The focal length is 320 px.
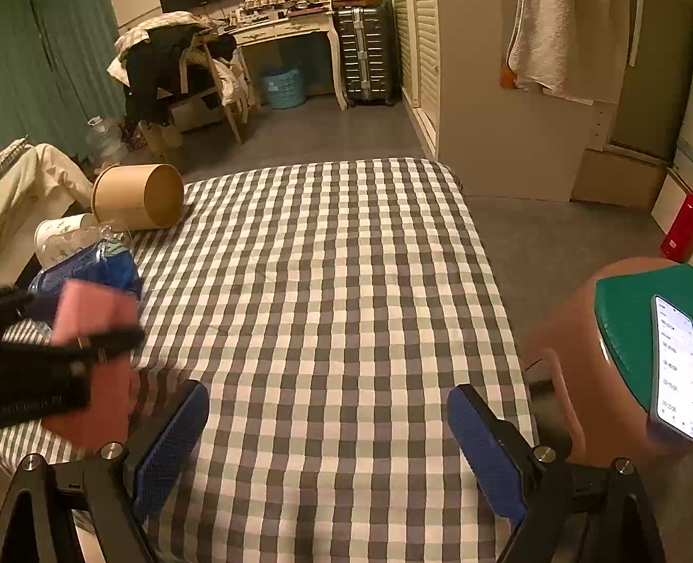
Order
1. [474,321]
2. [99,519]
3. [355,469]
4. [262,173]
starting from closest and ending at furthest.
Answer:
1. [99,519]
2. [355,469]
3. [474,321]
4. [262,173]

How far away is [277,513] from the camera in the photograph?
13.6cm

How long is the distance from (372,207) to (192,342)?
0.648 feet

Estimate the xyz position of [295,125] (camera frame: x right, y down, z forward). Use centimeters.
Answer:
(-30.7, -98.9, 185.3)

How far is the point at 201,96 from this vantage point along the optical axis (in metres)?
1.457

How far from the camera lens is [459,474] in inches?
5.58

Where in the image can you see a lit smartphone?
[675, 368]

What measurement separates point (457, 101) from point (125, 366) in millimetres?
1074

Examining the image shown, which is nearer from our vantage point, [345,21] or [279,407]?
[279,407]

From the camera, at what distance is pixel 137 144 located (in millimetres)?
2140

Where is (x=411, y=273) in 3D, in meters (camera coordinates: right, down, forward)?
(0.049, -0.006, 0.238)

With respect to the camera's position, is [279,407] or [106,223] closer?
[279,407]

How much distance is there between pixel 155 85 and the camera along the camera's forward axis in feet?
3.585

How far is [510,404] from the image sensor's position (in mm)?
163

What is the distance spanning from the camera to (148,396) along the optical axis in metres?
0.188

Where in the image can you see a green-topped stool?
(634, 321)

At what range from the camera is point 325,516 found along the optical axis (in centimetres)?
13.5

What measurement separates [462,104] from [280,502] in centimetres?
109.2

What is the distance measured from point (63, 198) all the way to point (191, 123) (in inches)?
47.49
